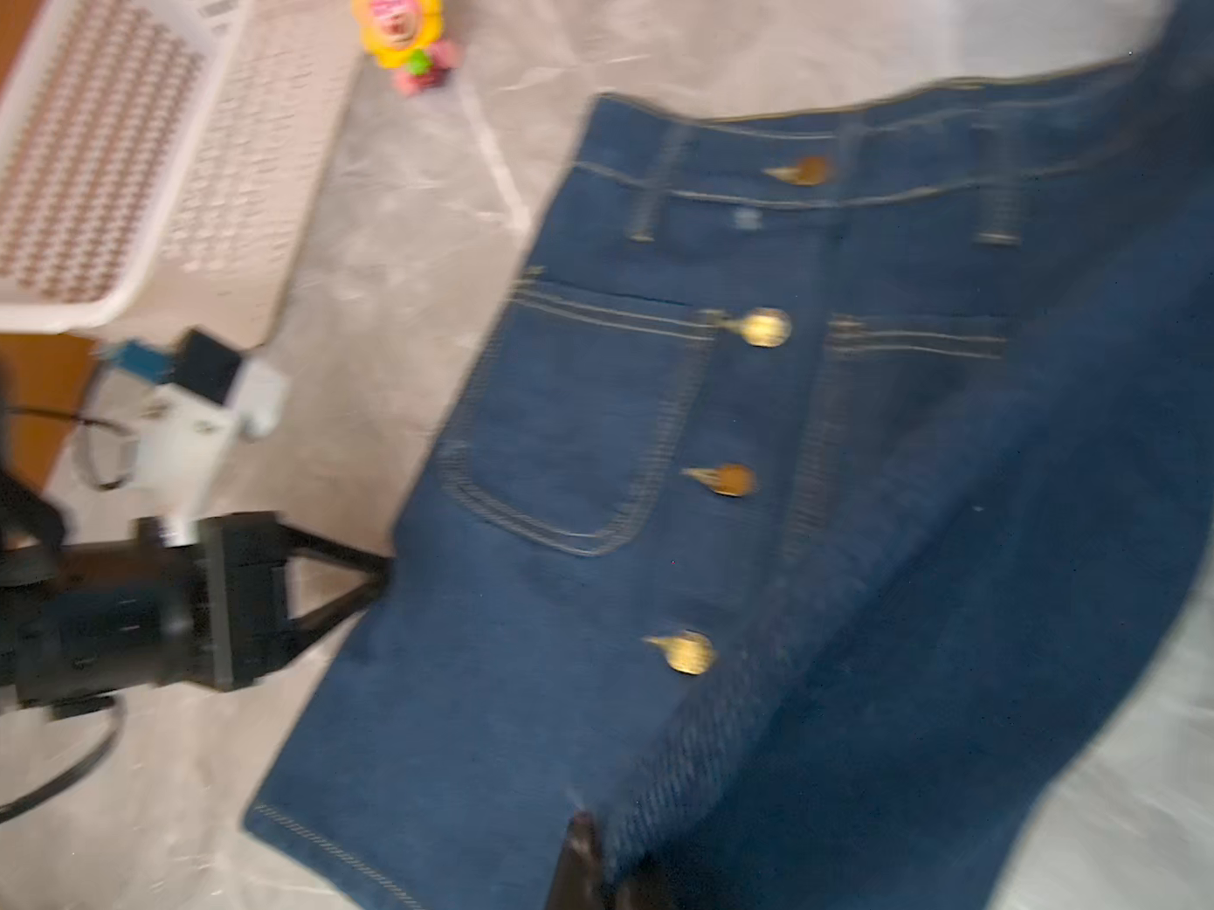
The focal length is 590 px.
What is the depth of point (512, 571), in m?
0.301
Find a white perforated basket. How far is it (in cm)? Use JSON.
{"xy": [143, 172], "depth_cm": 50.9}
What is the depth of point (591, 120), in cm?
35.3
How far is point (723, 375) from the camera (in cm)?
28.6
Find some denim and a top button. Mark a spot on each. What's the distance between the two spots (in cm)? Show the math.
Denim: pixel (982, 343), depth ≈ 24.5 cm
Top button: pixel (807, 172), depth ≈ 29.0 cm
Difference across the image ≈ 10.8 cm
Depth difference = 29.0 - 24.5 = 4.5 cm
Total distance = √(difference across the image² + depth difference²) = √(10.8² + 4.5²) = 11.7 cm
